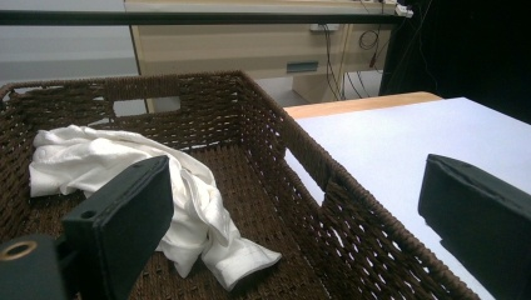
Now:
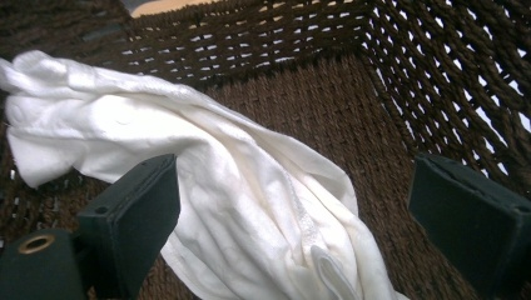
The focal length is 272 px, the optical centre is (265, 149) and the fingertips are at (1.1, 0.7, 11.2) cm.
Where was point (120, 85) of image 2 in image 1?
[108, 133]
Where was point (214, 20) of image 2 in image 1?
[158, 121]
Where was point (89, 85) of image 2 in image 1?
[93, 132]
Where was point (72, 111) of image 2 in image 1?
[78, 147]
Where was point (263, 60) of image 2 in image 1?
[185, 146]
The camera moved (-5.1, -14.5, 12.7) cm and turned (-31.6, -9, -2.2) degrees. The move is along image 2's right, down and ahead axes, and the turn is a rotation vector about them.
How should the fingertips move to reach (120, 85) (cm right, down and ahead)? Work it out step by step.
Same point in image 1: (108, 133)
Lens distortion: small
Corrected for the turn = (108, 133) rotated by (31.6, 9, 2.2) degrees = (139, -39)
Parallax in y = -39 - 85 = -124 px
Pixels from centre = -39 - 149 = -188 px
Depth = (focal length × move down - pixels from centre × move ahead) / parallax = (272 × (-14.5) - (-188) × 12.7) / (-124) = (-3944 - (-2387.6)) / (-124) = -1556.4 / (-124) = 12.6 cm
Right of the camera = (x - centre x) × depth / focal length = (120 - 265) × 12.6 / 272 = -6.7 cm
Down from the camera = (y - centre y) × depth / focal length = (85 - 149) × 12.6 / 272 = -3.0 cm
Offset = (right, down, depth) - fingertips = (-6.7, -3.0, 12.6) - (1.1, 0.7, 11.2) = (-7.8, -3.7, 1.4) cm
Would the fingertips close on that exact spot? no
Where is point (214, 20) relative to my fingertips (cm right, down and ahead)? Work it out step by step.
Same point in image 1: (158, 121)
Lens distortion: small
Corrected for the turn = (158, 121) rotated by (31.6, 9, 2.2) degrees = (191, -57)
Parallax in y = -57 - 20 = -77 px
Pixels from centre = -57 - 149 = -206 px
Depth = (focal length × move down - pixels from centre × move ahead) / parallax = (272 × (-14.5) - (-206) × 12.7) / (-77) = (-3944 - (-2616.2)) / (-77) = -1327.8 / (-77) = 17.2 cm
Right of the camera = (x - centre x) × depth / focal length = (214 - 265) × 17.2 / 272 = -3.2 cm
Down from the camera = (y - centre y) × depth / focal length = (20 - 149) × 17.2 / 272 = -8.2 cm
Offset = (right, down, depth) - fingertips = (-3.2, -8.2, 17.2) - (1.1, 0.7, 11.2) = (-4.3, -8.9, 6.0) cm
Would the fingertips close on that exact spot? no
